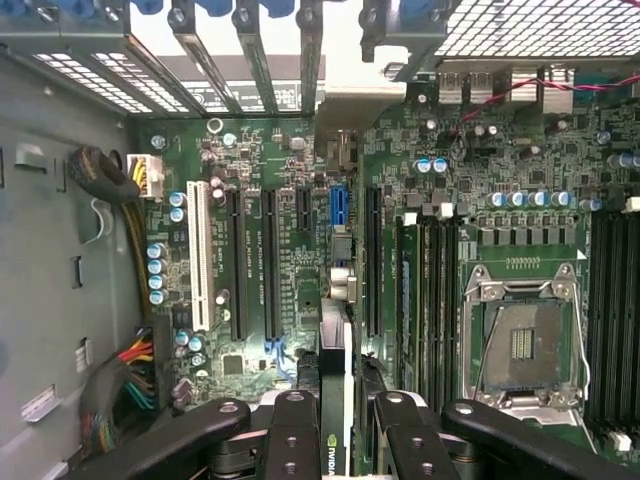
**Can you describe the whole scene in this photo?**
The camera looks down into an open metal computer case holding a circuit board with expansion slots, memory slots and a processor socket. A black gripper reaches in from the bottom edge, around an upright card. Bundles of cables run along the left side, and perforated metal is visible at the top.

**Between the spot at x=439, y=420 and the spot at x=537, y=284, which is nearer the lens? Tell me briefly.**
The spot at x=439, y=420, it seems.

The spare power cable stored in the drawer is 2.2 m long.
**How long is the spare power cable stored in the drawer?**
The spare power cable is 2.2 m long.

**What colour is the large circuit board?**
Green

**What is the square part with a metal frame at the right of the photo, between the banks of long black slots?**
A processor socket

